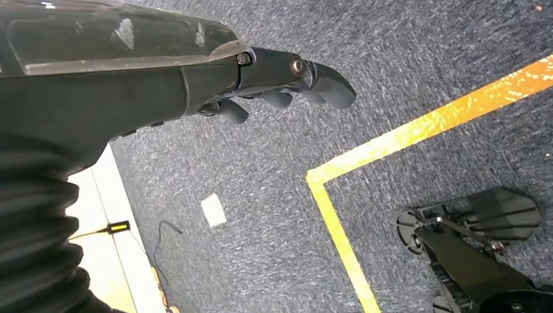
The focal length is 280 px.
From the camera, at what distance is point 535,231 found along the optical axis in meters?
0.438

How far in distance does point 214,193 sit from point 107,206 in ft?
2.710

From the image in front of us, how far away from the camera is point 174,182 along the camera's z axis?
4.120 feet

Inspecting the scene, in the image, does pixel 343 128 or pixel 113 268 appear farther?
pixel 113 268

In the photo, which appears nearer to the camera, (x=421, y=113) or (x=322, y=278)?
(x=421, y=113)

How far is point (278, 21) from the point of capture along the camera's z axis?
0.723m

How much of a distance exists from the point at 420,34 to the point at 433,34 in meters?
0.021

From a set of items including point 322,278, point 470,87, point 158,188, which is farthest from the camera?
point 158,188

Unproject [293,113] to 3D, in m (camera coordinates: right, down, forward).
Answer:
(0.039, -0.121, 0.743)

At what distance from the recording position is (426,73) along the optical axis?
0.516 m

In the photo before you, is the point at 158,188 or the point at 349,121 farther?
the point at 158,188

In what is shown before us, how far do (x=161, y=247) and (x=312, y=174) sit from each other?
1.119m

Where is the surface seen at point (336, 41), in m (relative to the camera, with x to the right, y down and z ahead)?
(0.131, -0.263, 0.624)

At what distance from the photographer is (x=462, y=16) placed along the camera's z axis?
0.466m

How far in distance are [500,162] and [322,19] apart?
1.497ft

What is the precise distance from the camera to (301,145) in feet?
2.430

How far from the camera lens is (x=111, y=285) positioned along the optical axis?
1380mm

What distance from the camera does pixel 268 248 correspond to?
0.902 meters

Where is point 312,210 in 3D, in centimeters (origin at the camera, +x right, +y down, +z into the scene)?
(9.1, 13.7, 75.5)

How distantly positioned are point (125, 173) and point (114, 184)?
9.2cm

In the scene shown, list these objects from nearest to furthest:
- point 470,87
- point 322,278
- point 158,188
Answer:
point 470,87 → point 322,278 → point 158,188

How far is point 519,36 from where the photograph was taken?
425 millimetres

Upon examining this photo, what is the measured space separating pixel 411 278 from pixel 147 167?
128.4 centimetres
